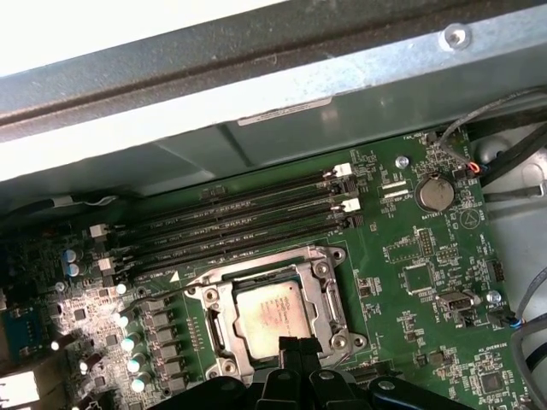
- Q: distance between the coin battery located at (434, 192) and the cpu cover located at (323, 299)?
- The Euclidean distance from the coin battery located at (434, 192) to the cpu cover located at (323, 299) measures 9.3 centimeters.
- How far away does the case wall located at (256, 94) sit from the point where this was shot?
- In camera coordinates, the case wall located at (256, 94) has a depth of 6.3 centimeters.
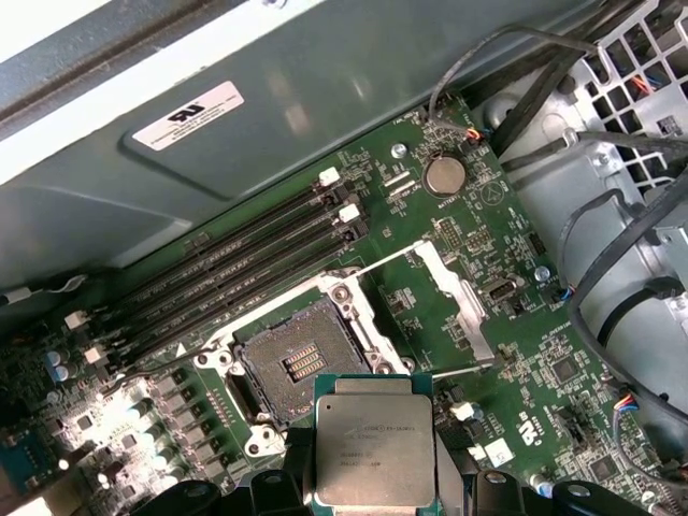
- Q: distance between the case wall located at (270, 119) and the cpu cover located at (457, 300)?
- The Euclidean distance from the case wall located at (270, 119) to the cpu cover located at (457, 300) measures 13.3 centimeters.
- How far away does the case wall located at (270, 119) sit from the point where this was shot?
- In camera coordinates, the case wall located at (270, 119) has a depth of 15.0 centimeters.
